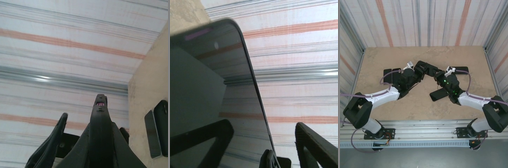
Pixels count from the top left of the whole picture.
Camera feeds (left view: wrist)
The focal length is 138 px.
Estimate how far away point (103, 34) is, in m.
0.553
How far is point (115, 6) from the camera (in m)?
0.454
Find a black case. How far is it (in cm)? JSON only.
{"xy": [167, 127], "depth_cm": 38.7}
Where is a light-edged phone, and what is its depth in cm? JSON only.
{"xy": [152, 134], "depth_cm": 45.2}
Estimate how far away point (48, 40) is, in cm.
60.7
